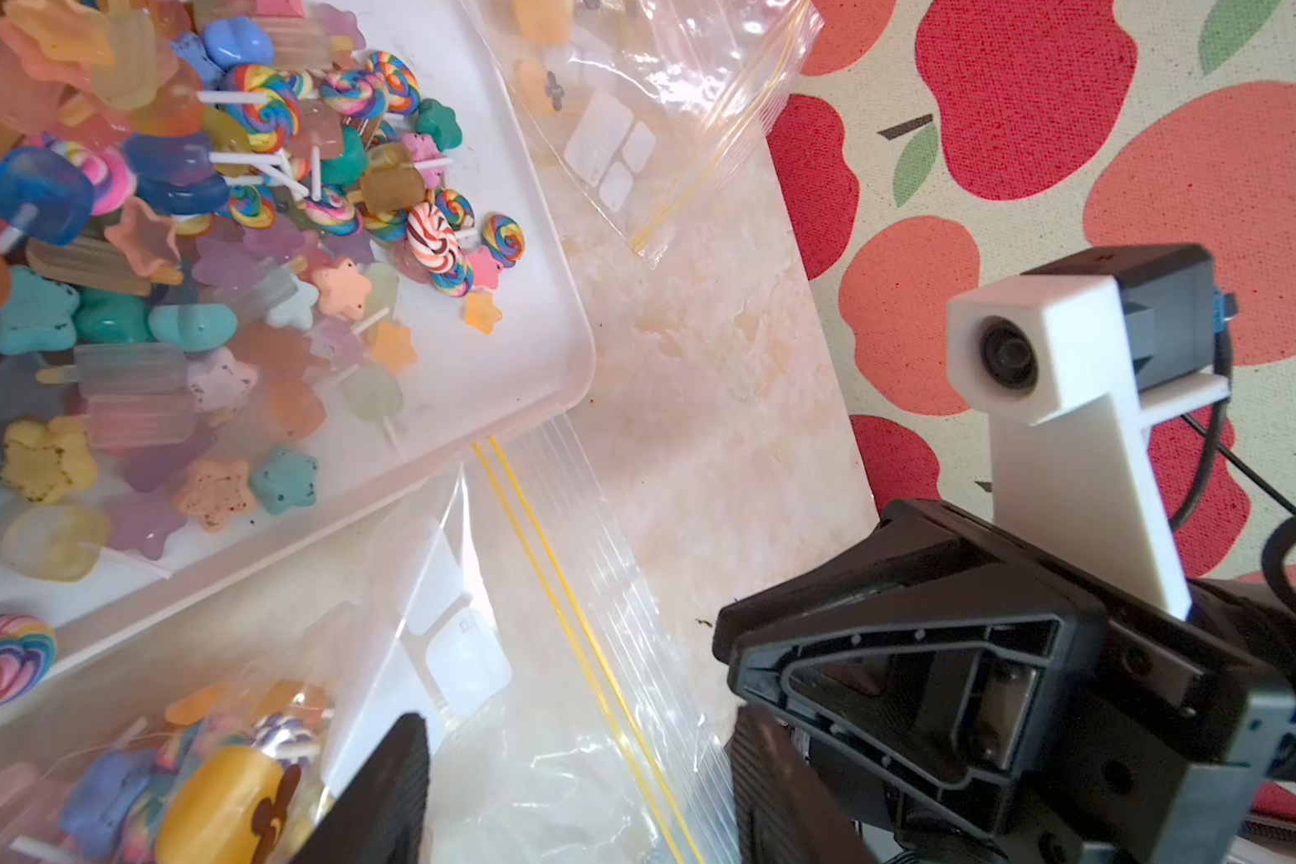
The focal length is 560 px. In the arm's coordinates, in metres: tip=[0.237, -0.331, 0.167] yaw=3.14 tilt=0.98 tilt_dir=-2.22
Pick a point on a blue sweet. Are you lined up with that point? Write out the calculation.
Blue sweet: at (31, 323)
Going straight down, the gripper lands at: (300, 651)
Error right in the picture ≈ -0.086 m
Error up in the picture ≈ 0.087 m
Picture right, in the arm's axes = (cos(yaw), sin(yaw)) = (cos(3.14), sin(3.14)) = (-1.000, 0.002)
Picture up, in the arm's axes = (-sin(yaw), cos(yaw)) = (-0.002, -1.000)
Move = error right × picture right + error up × picture up = -0.086 × (-1.000, 0.002) + 0.087 × (-0.002, -1.000) = (0.086, -0.087) m
Target = tip + move = (0.237, -0.331) + (0.086, -0.087) = (0.323, -0.418) m
Length of the move = √(0.086² + (-0.087)²) = 0.122 m
Lined up (within 0.02 m)? 0.122 ≥ 0.02, so no
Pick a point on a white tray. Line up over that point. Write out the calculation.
White tray: at (485, 385)
Going straight down, the gripper lands at: (300, 651)
Error right in the picture ≈ 0.073 m
Error up in the picture ≈ 0.110 m
Picture right, in the arm's axes = (cos(yaw), sin(yaw)) = (cos(3.14), sin(3.14)) = (-1.000, 0.002)
Picture up, in the arm's axes = (-sin(yaw), cos(yaw)) = (-0.002, -1.000)
Move = error right × picture right + error up × picture up = 0.073 × (-1.000, 0.002) + 0.110 × (-0.002, -1.000) = (-0.073, -0.110) m
Target = tip + move = (0.237, -0.331) + (-0.073, -0.110) = (0.164, -0.441) m
Length of the move = √((-0.073)² + (-0.110)²) = 0.132 m
Already lined up (within 0.02 m)? 0.132 ≥ 0.02, so no
